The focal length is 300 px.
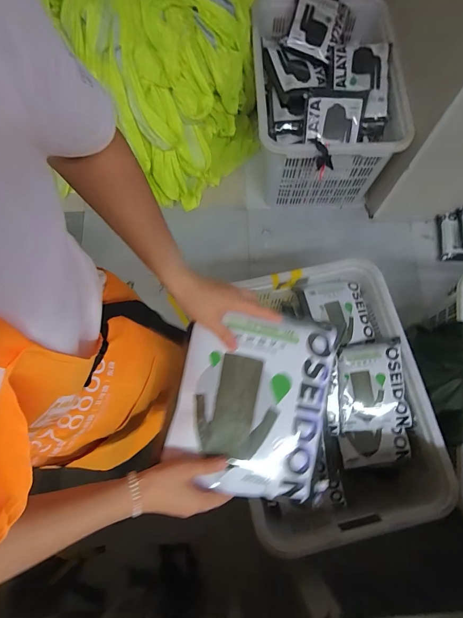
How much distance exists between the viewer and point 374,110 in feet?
4.355

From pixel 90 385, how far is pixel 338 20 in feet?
5.847

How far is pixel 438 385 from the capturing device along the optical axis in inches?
35.40

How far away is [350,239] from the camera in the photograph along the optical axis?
60.50 inches

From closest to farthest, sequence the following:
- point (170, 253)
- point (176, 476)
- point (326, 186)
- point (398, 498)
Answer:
point (176, 476), point (170, 253), point (398, 498), point (326, 186)

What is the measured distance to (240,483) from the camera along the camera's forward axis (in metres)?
0.376

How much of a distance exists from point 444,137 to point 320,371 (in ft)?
4.382

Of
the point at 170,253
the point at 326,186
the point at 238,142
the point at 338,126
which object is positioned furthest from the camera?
the point at 238,142

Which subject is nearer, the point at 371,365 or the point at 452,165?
the point at 371,365

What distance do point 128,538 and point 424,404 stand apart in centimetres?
114.5

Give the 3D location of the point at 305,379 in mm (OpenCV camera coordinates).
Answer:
(105, 106, 418)

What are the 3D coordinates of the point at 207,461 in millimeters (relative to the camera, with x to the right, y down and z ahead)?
(-30, 199, 364)

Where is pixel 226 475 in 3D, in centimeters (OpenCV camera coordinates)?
(-0.6, 22.5, 37.5)

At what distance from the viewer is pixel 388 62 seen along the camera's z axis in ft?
4.366

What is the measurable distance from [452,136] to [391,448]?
47.84 inches

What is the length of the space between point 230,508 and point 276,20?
2084mm

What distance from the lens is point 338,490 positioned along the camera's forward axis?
87.9 cm

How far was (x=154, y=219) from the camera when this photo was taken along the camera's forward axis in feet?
1.243

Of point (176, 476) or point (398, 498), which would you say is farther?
point (398, 498)

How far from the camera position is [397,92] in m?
1.290

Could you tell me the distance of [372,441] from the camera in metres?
0.906

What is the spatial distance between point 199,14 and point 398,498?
1805 mm

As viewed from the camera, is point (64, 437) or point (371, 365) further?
point (371, 365)
